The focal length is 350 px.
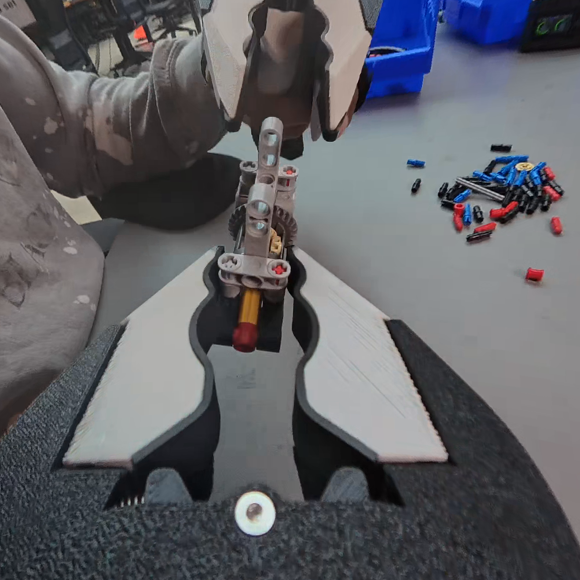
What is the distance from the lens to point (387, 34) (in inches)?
25.13

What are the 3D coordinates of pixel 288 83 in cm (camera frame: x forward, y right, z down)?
(22.5, -0.2, -13.2)

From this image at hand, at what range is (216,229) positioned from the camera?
343 mm

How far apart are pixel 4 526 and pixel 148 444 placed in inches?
0.89

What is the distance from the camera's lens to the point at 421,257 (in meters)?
0.27

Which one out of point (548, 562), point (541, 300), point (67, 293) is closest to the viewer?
point (548, 562)

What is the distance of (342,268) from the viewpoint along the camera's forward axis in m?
0.28

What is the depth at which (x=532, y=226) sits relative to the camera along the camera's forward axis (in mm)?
270

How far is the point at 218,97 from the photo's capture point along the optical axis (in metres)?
0.15

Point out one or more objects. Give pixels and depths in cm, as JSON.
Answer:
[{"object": "grey table", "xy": [431, 320], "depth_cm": 23.0}, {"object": "grey lego assembly", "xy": [259, 224], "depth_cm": 10.8}, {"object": "red bush", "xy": [534, 274], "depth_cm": 23.4}]

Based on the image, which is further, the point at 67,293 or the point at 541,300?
the point at 67,293

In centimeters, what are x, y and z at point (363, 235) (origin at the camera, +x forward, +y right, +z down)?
(29.7, 5.8, -4.5)

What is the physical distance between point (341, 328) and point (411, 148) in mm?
343

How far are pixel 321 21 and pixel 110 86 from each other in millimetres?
310

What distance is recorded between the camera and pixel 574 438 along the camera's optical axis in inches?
6.87

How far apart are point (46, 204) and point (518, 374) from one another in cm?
39.7

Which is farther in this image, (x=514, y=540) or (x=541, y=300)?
(x=541, y=300)

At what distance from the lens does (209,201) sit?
0.35 metres
